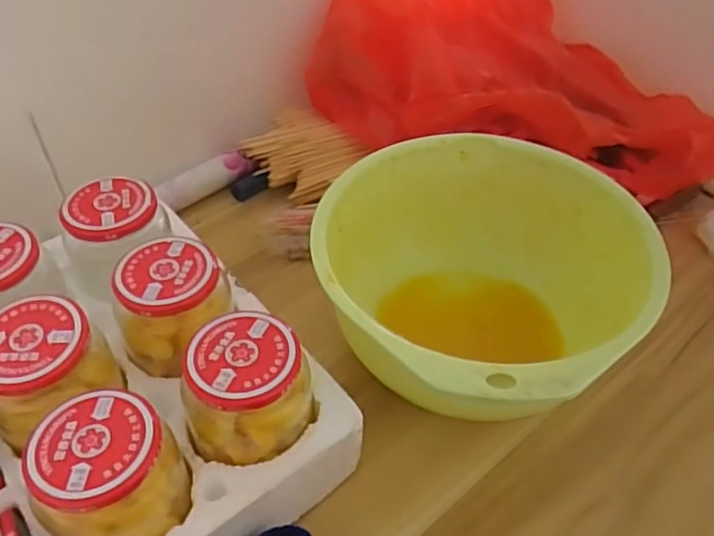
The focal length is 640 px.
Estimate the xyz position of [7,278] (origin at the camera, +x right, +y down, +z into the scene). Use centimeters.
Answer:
(-24.1, 0.7, 43.9)

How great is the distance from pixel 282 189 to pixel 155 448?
0.380 m

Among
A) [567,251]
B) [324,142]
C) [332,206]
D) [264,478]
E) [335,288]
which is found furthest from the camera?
[324,142]

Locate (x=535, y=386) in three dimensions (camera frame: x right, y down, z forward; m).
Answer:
(0.107, 0.071, 0.379)

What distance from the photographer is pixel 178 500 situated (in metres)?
0.384

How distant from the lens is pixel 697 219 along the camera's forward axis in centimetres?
63.7

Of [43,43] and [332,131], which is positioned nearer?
[43,43]

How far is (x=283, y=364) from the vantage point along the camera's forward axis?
0.383 m

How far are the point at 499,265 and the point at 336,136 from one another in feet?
0.759

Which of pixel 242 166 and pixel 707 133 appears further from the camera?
pixel 242 166

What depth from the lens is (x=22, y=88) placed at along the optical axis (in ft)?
1.846

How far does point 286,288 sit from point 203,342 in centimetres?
20.8

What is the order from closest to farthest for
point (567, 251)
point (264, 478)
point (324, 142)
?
1. point (264, 478)
2. point (567, 251)
3. point (324, 142)

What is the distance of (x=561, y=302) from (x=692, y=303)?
124 mm

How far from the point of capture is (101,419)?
35.5cm

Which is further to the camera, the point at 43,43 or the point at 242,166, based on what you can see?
the point at 242,166

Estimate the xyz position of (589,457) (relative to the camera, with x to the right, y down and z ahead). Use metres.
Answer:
(0.177, 0.144, 0.482)

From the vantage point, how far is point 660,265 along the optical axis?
44.7 cm

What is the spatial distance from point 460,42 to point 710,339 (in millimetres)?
378

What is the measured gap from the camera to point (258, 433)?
396 mm

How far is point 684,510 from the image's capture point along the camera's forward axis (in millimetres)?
458

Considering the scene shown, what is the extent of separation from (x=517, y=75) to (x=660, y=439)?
365 mm

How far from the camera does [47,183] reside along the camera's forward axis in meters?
0.579
